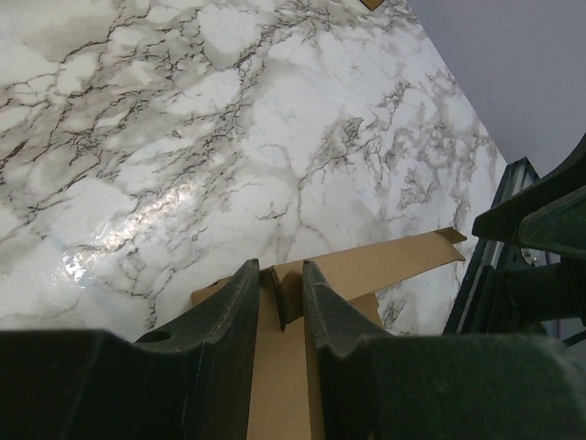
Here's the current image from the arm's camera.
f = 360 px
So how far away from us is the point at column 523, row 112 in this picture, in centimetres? ~59 centimetres
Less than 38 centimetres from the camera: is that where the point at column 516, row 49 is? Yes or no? no
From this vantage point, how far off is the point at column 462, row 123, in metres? ~0.53 metres
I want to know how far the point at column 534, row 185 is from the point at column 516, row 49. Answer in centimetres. ~44 centimetres
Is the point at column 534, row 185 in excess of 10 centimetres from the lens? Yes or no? yes
